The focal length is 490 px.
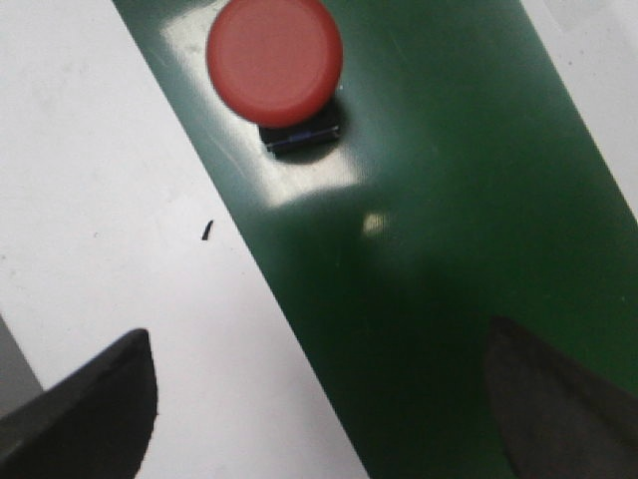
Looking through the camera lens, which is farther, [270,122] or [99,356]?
[270,122]

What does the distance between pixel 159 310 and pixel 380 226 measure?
5.88 inches

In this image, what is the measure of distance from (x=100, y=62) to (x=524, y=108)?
227 millimetres

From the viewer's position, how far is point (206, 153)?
21.1 centimetres

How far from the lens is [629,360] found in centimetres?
20.5

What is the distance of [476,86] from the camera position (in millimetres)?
203

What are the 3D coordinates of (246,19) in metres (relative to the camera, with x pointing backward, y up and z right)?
(-0.118, 0.050, -0.017)

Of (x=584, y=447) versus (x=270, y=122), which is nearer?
(x=584, y=447)

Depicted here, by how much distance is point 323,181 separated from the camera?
0.209m

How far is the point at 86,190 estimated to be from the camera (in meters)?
0.285

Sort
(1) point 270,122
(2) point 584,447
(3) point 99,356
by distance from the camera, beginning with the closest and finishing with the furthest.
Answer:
(2) point 584,447 → (3) point 99,356 → (1) point 270,122

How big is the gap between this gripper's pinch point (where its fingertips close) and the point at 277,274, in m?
0.097

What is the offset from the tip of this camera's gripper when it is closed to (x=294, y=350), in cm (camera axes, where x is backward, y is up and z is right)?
(-16.6, -3.9, -1.5)

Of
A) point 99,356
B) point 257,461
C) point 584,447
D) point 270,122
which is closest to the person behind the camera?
point 584,447

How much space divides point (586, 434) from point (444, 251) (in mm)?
133

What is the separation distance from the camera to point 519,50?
0.661 feet

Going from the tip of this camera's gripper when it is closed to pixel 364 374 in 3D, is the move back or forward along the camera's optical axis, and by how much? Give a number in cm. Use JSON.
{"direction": "forward", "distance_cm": 9.5}

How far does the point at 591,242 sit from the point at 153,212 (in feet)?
0.730

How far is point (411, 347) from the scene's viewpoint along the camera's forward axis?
0.688ft

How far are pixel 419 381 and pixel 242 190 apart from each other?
0.365 ft

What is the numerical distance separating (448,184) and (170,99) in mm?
123

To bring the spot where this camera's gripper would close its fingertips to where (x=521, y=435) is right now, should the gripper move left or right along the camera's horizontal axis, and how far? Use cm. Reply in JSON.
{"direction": "right", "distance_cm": 3.8}

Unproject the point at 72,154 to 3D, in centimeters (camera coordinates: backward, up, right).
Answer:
(-28.4, 4.2, -14.0)

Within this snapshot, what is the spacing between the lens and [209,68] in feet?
0.399

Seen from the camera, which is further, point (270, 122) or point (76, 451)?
point (270, 122)

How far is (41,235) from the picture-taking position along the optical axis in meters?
0.286

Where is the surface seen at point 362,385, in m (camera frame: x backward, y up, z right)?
(-0.211, -0.068, 0.020)
